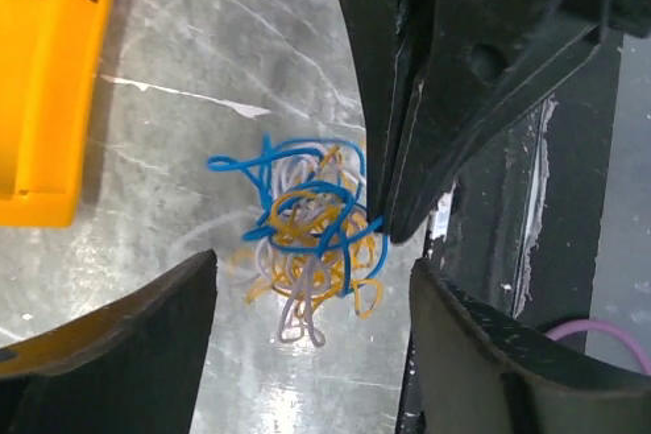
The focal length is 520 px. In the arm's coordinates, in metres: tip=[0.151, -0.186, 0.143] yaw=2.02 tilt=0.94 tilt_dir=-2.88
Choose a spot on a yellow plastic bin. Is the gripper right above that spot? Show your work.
Yellow plastic bin: at (11, 5)
Going straight down, the gripper lands at: (263, 248)
Error right in the image ≈ -0.125 m
Error up in the image ≈ 0.119 m
Image right, in the arm's axes = (cos(yaw), sin(yaw)) = (cos(2.02), sin(2.02)) = (-0.434, 0.901)
Image up, in the arm's axes = (-sin(yaw), cos(yaw)) = (-0.901, -0.434)
Move = error right × image right + error up × image up = -0.125 × (-0.434, 0.901) + 0.119 × (-0.901, -0.434) = (-0.053, -0.164) m
New position = tip + move = (0.151, -0.186) + (-0.053, -0.164) = (0.098, -0.350) m
Length of the move = √((-0.053)² + (-0.164)²) = 0.172 m
Lined up (within 0.02 m)? 0.172 ≥ 0.02, so no
